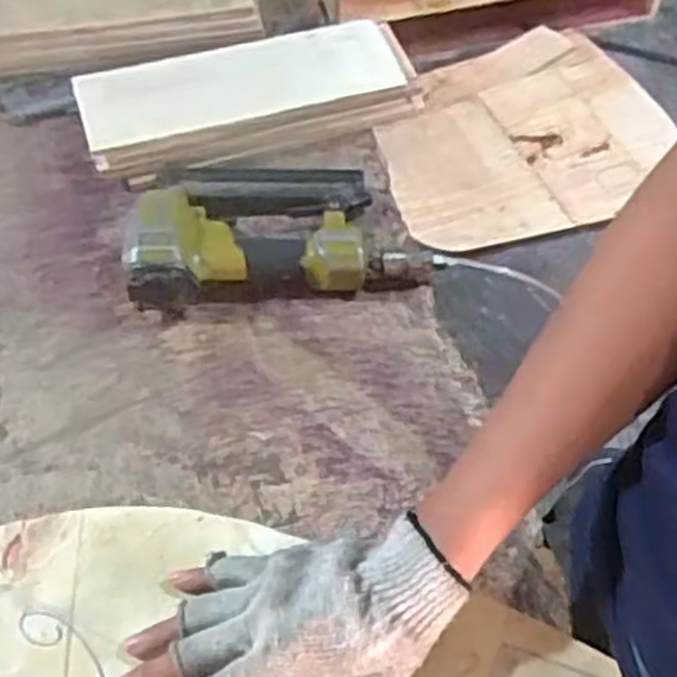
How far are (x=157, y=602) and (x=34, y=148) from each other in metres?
0.546

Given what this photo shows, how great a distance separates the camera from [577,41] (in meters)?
1.980

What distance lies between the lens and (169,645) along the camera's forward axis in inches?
18.18

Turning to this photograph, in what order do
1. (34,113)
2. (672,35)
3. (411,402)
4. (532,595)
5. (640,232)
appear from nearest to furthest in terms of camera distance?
(640,232) < (532,595) < (411,402) < (34,113) < (672,35)

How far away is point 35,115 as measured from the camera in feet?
2.979

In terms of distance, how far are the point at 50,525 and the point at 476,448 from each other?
0.886ft

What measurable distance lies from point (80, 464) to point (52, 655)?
8.79 inches

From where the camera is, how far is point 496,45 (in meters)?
1.999

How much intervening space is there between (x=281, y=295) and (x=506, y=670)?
39.9cm

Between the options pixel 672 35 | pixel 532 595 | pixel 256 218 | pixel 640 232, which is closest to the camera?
pixel 640 232

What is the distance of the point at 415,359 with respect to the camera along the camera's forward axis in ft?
2.391

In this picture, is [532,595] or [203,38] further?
[203,38]

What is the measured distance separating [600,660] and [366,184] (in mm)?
504

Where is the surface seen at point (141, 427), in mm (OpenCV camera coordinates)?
(-160, 76, 696)

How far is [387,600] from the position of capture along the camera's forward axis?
440mm

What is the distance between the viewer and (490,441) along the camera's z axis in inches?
17.78

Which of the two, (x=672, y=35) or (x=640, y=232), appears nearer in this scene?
(x=640, y=232)

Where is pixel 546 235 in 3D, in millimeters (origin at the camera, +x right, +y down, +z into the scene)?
(410, -192, 1721)

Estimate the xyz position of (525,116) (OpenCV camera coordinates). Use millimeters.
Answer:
(392, -448, 1868)

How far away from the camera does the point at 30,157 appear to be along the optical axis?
876mm

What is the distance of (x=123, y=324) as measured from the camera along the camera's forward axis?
0.758m

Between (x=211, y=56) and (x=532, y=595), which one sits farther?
(x=211, y=56)

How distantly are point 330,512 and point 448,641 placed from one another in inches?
7.45
